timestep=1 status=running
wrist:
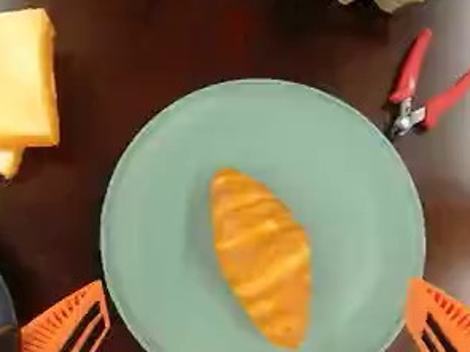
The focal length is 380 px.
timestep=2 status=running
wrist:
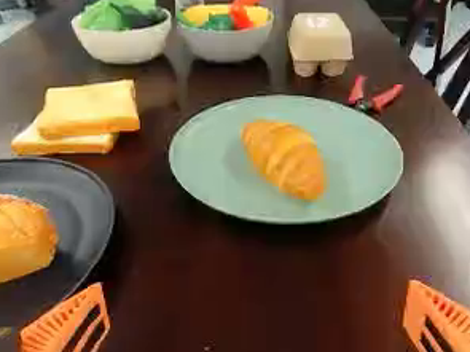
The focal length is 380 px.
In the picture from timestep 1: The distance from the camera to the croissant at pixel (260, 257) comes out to eleven inches.
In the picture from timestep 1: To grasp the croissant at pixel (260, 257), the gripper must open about three inches.
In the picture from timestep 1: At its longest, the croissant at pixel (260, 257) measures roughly five inches.
